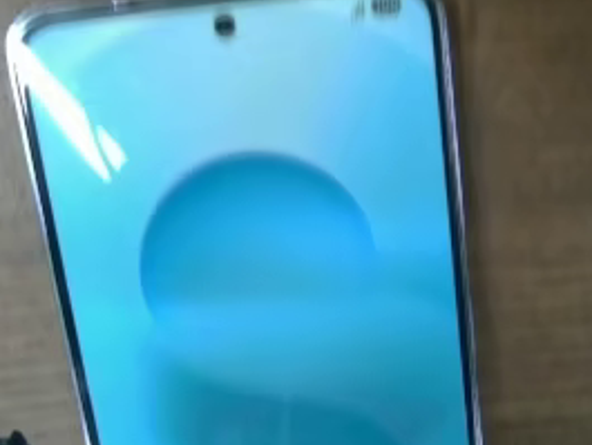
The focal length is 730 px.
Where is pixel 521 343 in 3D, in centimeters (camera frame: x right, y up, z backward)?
(4.3, -2.3, -13.4)

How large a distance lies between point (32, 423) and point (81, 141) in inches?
2.15

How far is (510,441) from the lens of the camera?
0.138m

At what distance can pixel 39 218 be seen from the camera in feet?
0.439

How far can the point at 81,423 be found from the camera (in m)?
0.141

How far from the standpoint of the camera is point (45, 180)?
0.430 ft

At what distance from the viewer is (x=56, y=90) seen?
0.127 m

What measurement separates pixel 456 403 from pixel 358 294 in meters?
0.029

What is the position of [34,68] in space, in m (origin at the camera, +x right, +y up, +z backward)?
(-0.043, 0.026, -0.126)

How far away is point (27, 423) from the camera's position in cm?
14.1

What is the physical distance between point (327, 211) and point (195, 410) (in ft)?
0.148

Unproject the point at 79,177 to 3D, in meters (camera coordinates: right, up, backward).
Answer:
(-0.037, 0.008, -0.130)

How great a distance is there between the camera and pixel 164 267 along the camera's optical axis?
13.2 cm

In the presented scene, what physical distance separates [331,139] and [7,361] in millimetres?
73

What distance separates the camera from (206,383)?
13.6 centimetres

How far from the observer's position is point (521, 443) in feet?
0.453

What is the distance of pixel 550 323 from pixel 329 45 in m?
0.066
